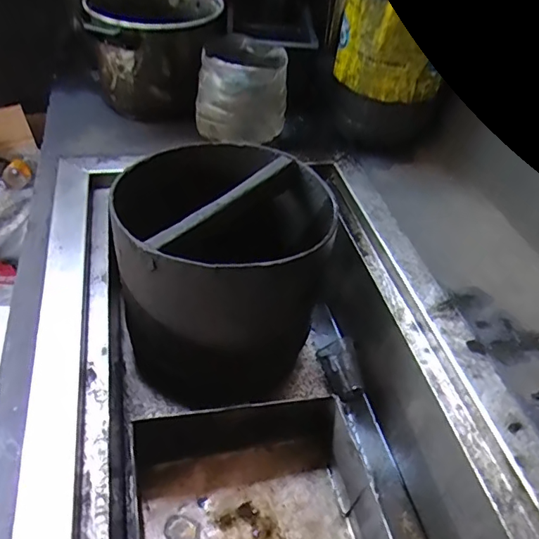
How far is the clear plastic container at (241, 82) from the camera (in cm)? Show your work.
Edges: (241, 34), (241, 142)
True size: about 19.9 cm
Apparent size = 142 - 34 = 108 px
Focal length: about 500 px
Distance from the camera = focal length * true size / apparent size = 500 * 19.9 / 108 = 92.1 cm
